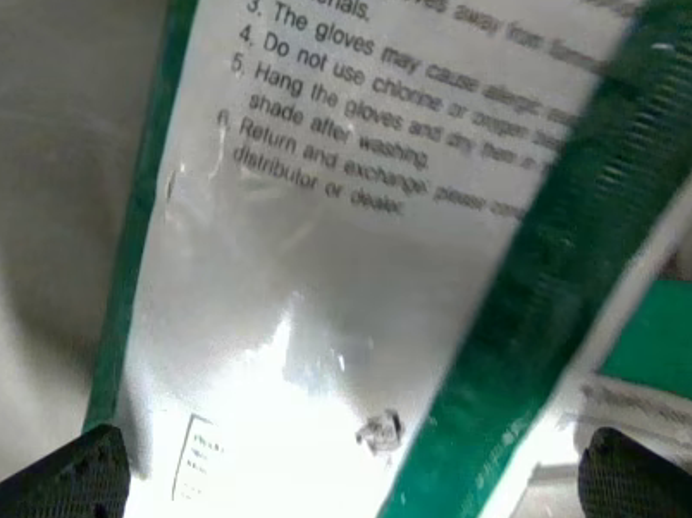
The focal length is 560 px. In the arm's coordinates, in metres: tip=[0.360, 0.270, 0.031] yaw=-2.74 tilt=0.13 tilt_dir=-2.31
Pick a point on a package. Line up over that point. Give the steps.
Package: pixel (386, 78)
Where the gripper would land: (341, 436)
Gap right in the image ≈ 0.006 m
Gap up in the image ≈ 0.061 m
Image right, in the arm's axes = (cos(yaw), sin(yaw)) = (cos(-2.74), sin(-2.74)) = (-0.920, -0.391)
Image up, in the arm's axes = (-sin(yaw), cos(yaw)) = (0.391, -0.920)
Move = gap right · image right + gap up · image up = 0.006 · (-0.920, -0.391) + 0.061 · (0.391, -0.920) = (0.018, -0.058) m
New position = tip + move = (0.360, 0.270) + (0.018, -0.058) = (0.378, 0.212) m
Length of the move = √(0.018² + (-0.058)²) = 0.061 m
Lined up already (within 0.02 m)? 0.061 ≥ 0.02, so no
